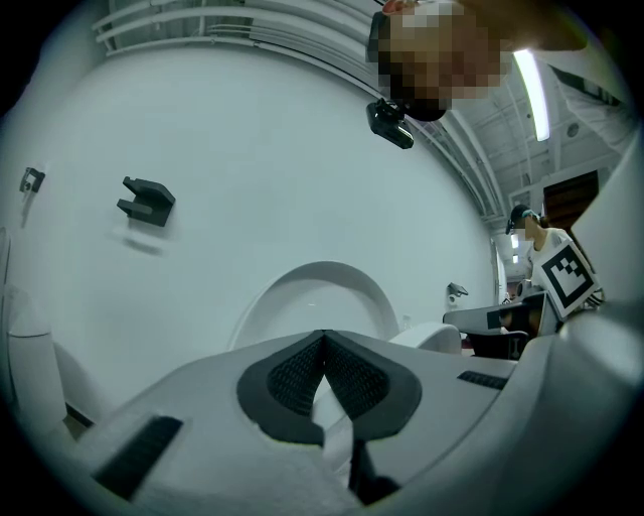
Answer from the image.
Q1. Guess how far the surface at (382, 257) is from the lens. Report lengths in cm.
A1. About 66.2 centimeters.

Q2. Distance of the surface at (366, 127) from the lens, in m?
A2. About 0.820 meters.

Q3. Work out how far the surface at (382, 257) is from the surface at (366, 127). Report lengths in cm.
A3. About 88.2 centimeters.

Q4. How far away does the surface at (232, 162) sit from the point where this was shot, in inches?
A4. About 17.7 inches.

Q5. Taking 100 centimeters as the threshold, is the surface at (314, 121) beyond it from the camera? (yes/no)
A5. No.

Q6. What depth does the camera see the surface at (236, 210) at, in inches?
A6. About 17.3 inches.

